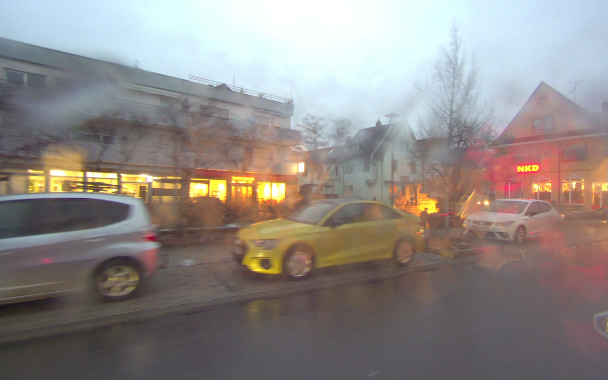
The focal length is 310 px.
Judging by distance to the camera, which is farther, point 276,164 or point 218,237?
point 276,164

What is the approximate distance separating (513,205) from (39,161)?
2479cm

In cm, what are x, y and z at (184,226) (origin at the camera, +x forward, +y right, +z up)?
(866, -338, -91)

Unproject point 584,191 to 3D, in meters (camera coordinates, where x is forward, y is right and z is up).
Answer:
(29.56, 26.38, 0.06)

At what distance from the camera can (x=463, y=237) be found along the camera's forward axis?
972 centimetres

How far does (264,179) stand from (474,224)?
68.3ft

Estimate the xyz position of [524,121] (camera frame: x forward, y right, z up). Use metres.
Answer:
(33.69, 23.54, 7.35)

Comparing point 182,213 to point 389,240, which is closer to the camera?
point 389,240

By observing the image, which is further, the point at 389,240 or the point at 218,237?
the point at 218,237

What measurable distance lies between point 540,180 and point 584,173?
11.3 ft

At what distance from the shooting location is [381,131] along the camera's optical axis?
4115cm

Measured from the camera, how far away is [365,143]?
40889mm

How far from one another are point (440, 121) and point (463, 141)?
0.99m

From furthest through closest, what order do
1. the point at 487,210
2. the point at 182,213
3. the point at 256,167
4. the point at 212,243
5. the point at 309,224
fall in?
the point at 256,167 > the point at 487,210 > the point at 182,213 > the point at 212,243 > the point at 309,224

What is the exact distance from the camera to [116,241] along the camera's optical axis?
4.42 meters

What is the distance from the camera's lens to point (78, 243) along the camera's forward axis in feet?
13.7

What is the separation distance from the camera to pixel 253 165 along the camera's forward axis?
2660cm

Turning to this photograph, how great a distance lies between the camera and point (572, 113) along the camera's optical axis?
30419 millimetres

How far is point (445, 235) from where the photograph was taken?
9422 mm

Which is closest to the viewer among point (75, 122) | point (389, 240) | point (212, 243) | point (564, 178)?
point (389, 240)

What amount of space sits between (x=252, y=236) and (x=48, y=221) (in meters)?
3.14

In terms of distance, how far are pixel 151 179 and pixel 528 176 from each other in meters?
36.7

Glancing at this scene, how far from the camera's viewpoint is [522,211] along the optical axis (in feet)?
34.1
